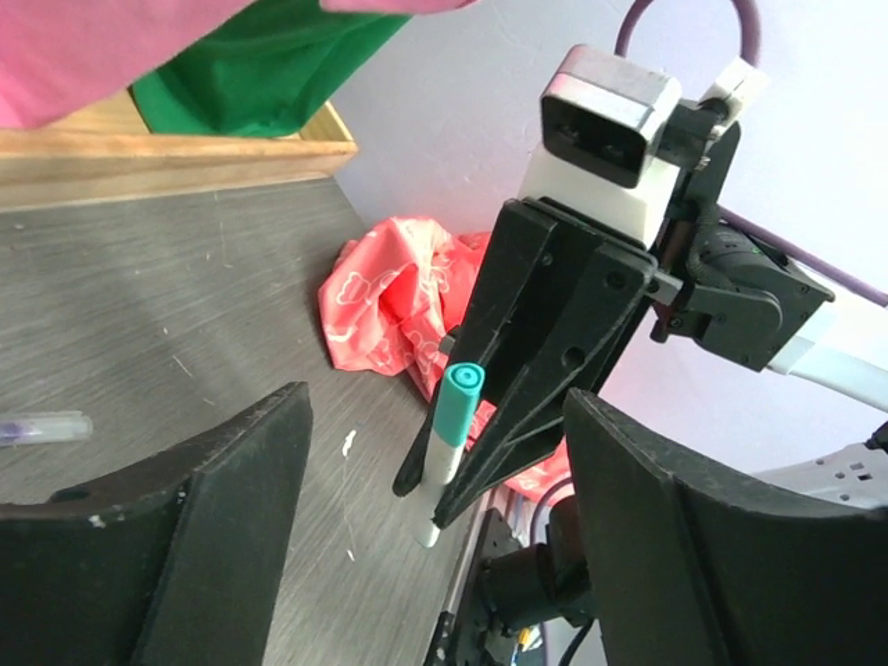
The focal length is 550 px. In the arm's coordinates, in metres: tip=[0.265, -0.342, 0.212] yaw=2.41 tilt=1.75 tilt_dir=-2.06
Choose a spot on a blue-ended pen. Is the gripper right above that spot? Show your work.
Blue-ended pen: at (464, 378)
Going straight down, the gripper lands at: (46, 625)
Gap right in the picture ≈ 0.009 m
Gap up in the picture ≈ 0.014 m
Picture right, in the arm's axes = (cos(yaw), sin(yaw)) = (cos(2.41), sin(2.41)) = (-0.744, 0.668)
Picture up, in the arm's axes = (-sin(yaw), cos(yaw)) = (-0.668, -0.744)
Move = gap right × picture right + gap up × picture up = 0.009 × (-0.744, 0.668) + 0.014 × (-0.668, -0.744) = (-0.016, -0.004) m
Goal = tip + move = (0.265, -0.342) + (-0.016, -0.004) = (0.249, -0.346) m
Distance to move = √((-0.016)² + (-0.004)²) = 0.016 m
Lined up (within 0.02 m)? 0.016 < 0.02, so yes
